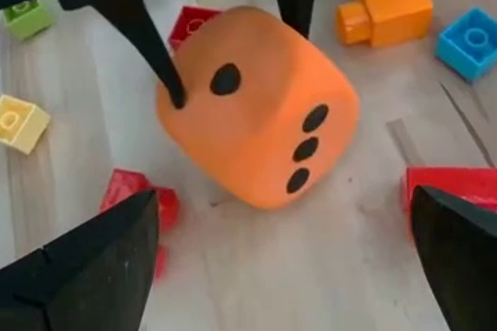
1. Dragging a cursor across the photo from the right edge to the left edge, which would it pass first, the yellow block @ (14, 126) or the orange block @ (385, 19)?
the orange block
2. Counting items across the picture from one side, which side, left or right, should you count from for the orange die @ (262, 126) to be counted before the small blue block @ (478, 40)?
left
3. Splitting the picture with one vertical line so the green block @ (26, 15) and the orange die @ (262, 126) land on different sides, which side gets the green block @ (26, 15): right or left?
left
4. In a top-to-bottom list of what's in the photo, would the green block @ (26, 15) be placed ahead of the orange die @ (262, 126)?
yes
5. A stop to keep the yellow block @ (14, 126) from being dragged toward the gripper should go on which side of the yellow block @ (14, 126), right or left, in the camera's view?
right
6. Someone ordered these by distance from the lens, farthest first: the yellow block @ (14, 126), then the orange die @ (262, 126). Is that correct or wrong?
correct
